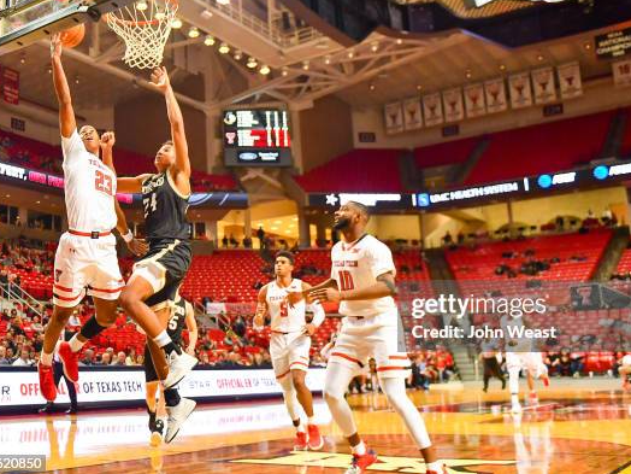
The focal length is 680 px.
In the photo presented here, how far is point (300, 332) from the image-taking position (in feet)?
27.7

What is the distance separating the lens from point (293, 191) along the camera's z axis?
36527mm

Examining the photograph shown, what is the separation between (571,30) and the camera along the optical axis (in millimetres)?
28888

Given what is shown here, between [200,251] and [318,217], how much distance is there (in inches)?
305

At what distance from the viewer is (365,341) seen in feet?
18.6

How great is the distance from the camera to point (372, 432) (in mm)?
9574

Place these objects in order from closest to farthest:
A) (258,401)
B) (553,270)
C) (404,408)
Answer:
(404,408) → (258,401) → (553,270)

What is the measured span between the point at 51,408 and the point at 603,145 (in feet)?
98.9

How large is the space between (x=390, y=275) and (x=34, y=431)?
272 inches

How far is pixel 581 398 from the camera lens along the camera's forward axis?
583 inches

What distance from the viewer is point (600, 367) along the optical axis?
22494 mm

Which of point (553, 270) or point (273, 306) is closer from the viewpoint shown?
point (273, 306)

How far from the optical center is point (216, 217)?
35.9 m

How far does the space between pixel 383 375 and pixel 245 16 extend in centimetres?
2310

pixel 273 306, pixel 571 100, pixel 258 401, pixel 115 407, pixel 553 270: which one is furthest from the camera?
pixel 571 100

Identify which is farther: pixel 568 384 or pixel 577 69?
pixel 577 69

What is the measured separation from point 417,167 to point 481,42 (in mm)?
9726

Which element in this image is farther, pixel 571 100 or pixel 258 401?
pixel 571 100

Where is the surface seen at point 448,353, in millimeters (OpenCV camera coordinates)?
(5011, 4399, 25536)

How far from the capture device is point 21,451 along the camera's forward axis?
23.9 ft

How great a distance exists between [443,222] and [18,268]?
2591 centimetres

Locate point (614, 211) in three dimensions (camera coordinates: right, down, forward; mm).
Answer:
(17038, -1439, 38361)

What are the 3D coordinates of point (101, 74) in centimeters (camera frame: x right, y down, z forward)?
(-981, -747, 3145)
